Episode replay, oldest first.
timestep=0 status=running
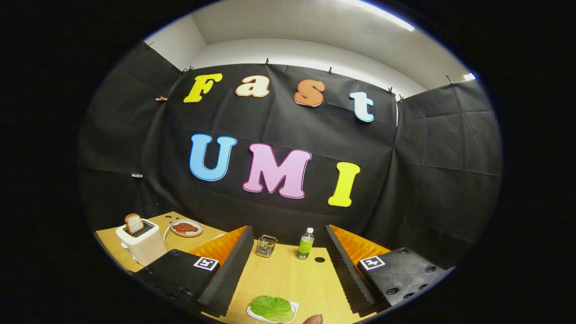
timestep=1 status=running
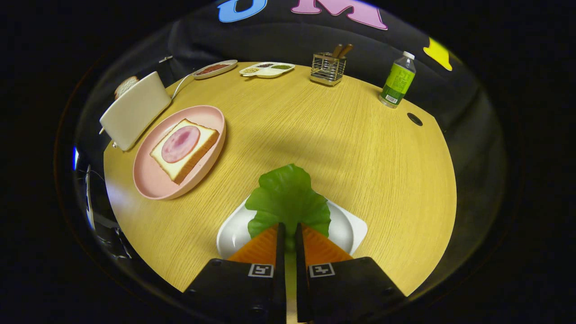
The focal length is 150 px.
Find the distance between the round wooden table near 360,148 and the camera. 225 millimetres
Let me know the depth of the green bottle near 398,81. 223 millimetres
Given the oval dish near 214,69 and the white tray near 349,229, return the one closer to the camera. The white tray
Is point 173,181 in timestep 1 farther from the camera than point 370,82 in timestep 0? No
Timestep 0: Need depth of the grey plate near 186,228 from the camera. 576 millimetres
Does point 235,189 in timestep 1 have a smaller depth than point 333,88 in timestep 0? Yes
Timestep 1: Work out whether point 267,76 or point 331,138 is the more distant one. Point 267,76
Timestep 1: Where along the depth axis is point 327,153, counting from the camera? 219 millimetres
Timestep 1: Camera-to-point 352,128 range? 248 millimetres
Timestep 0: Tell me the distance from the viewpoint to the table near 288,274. 453 millimetres
